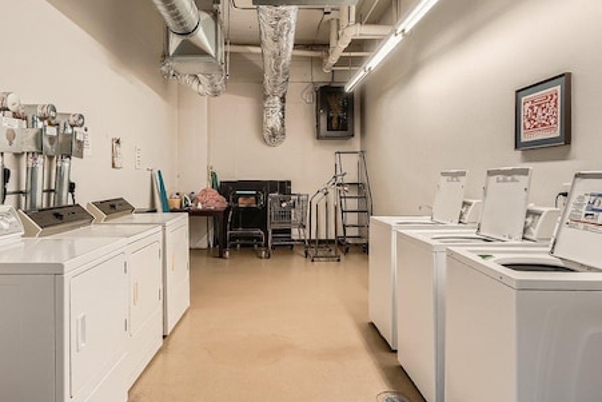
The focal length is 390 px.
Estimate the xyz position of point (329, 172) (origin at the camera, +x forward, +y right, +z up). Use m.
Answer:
(7.15, 0.50, 0.52)

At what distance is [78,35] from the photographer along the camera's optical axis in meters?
2.83

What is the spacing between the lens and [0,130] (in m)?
1.87

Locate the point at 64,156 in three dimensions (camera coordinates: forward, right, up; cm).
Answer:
(250, -156, 29)

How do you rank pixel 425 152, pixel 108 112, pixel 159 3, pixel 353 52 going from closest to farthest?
pixel 159 3 → pixel 108 112 → pixel 425 152 → pixel 353 52

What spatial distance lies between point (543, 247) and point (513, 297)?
82 cm

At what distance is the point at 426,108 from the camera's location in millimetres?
4093

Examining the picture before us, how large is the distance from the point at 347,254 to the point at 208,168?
2730 mm

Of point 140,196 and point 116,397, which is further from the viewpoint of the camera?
point 140,196

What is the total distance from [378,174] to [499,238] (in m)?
3.86

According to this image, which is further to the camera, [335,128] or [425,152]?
[335,128]

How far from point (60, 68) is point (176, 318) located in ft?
6.93

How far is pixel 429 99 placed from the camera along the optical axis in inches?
158

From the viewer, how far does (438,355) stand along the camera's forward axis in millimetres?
2059

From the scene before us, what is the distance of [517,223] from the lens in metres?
2.24

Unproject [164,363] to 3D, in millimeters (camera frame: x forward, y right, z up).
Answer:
(2640, -910, -1076)

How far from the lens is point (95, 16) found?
3.10m

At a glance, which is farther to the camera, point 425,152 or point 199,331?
point 425,152

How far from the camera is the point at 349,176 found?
282 inches

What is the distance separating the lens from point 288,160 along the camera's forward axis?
7.03 m

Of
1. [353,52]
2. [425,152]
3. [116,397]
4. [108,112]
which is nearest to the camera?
[116,397]

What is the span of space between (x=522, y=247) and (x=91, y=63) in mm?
3264

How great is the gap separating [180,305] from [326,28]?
183 inches
